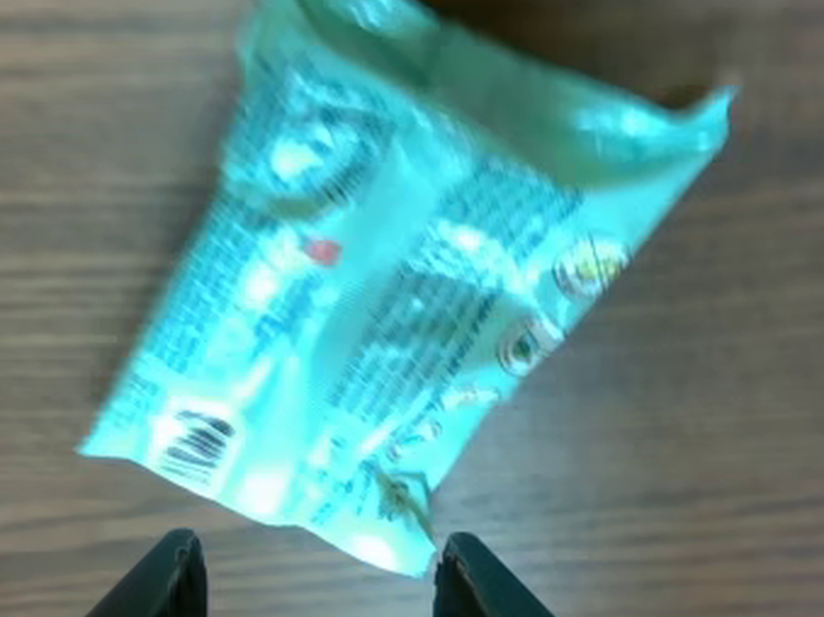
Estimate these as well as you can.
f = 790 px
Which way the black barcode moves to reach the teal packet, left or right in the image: right.
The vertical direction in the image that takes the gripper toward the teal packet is up.
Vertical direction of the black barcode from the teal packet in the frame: down
